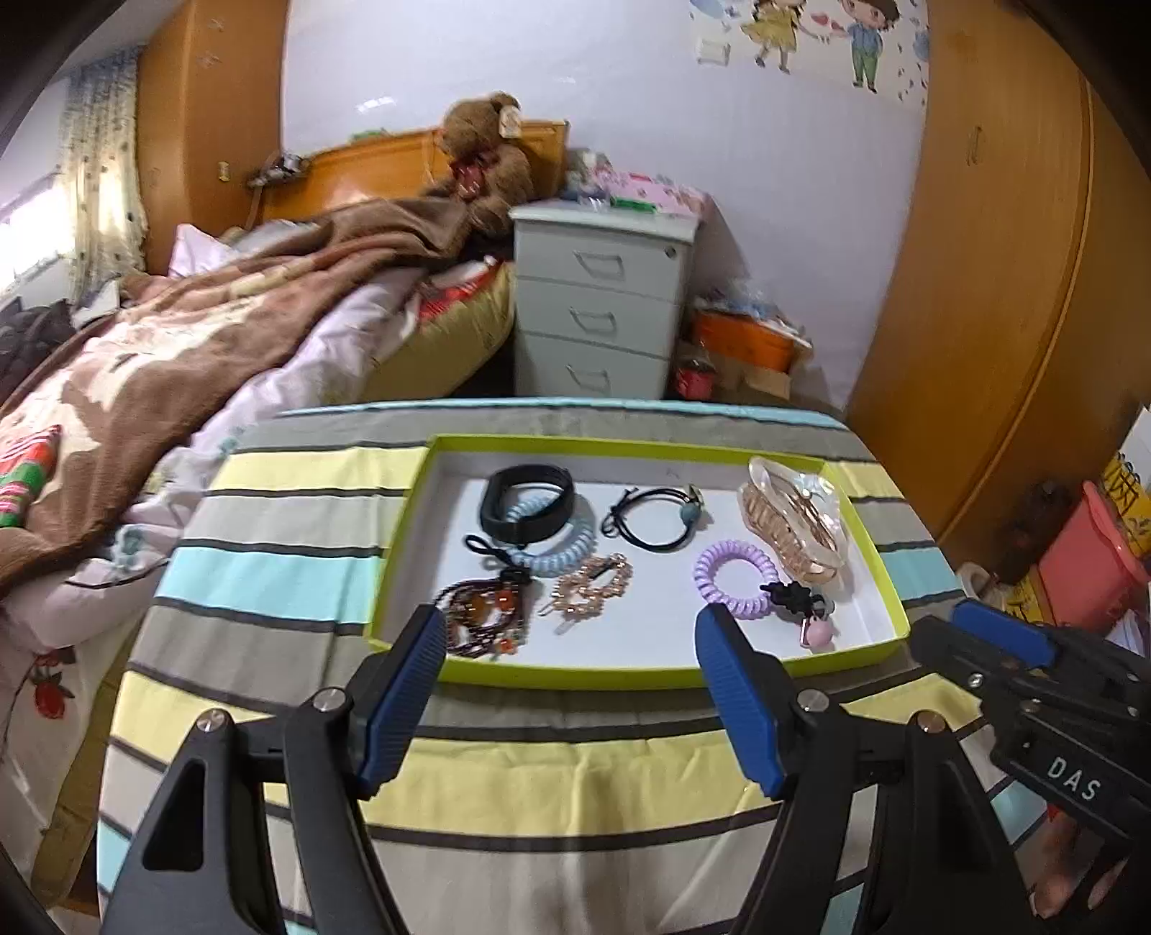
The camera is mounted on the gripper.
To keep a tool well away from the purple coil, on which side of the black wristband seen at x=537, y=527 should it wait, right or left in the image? Left.
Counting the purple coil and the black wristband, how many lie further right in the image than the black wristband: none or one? One.
